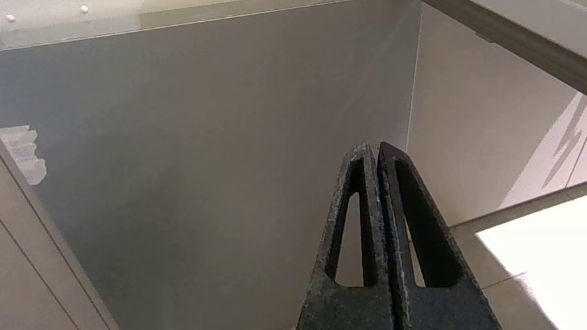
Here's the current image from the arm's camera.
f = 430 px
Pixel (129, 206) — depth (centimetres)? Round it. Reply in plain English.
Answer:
In camera coordinates, pixel (129, 206) has a depth of 70 centimetres.
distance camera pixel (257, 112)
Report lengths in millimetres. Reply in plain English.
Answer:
Pixel (257, 112) appears at a camera distance of 669 millimetres.
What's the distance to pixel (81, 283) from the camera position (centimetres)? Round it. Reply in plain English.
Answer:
From the viewpoint of this photo, pixel (81, 283) is 89 centimetres away.
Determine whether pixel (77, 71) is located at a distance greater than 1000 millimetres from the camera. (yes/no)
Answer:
no
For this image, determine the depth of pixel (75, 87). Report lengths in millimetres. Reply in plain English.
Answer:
Pixel (75, 87) lies at roughly 569 millimetres from the camera.
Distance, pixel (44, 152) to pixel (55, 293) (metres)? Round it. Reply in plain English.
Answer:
Taking depth into account, pixel (44, 152) and pixel (55, 293) are 0.41 metres apart.
